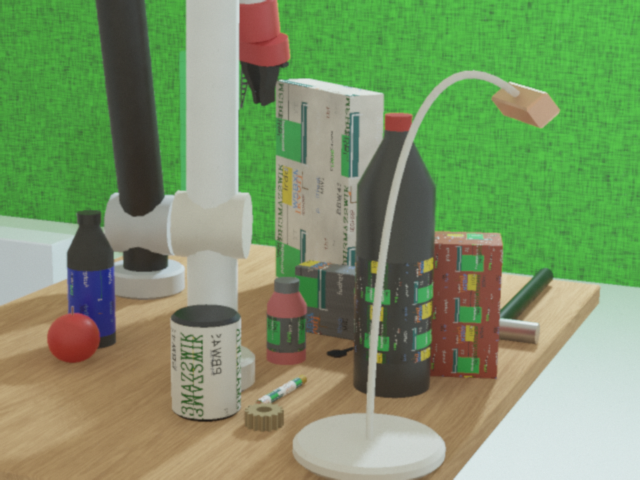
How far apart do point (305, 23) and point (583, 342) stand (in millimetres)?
1646

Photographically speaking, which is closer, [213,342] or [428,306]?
[213,342]

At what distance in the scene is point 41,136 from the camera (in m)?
5.326

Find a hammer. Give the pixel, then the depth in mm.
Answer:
(520, 306), 1739 mm

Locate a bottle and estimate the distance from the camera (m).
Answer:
(286, 323), 1.540 m

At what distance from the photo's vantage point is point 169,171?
16.814 feet

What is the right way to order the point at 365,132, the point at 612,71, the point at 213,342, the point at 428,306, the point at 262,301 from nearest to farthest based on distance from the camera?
1. the point at 213,342
2. the point at 428,306
3. the point at 365,132
4. the point at 262,301
5. the point at 612,71

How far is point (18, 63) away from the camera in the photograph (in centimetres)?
529.5

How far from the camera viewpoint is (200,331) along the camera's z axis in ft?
4.402

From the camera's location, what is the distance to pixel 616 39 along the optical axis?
4348 mm

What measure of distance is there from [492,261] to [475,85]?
3160 mm

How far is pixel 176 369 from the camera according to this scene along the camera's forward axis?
1.366 m

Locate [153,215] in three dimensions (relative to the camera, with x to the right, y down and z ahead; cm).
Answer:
(-23.1, -3.4, 180.2)

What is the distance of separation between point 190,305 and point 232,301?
47mm

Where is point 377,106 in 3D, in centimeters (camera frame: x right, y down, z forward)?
(7.6, -17.6, 170.9)

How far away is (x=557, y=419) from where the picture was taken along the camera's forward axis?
128.45 inches

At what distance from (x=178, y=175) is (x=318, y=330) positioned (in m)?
3.507

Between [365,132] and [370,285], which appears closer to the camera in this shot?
[370,285]

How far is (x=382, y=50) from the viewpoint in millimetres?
4676
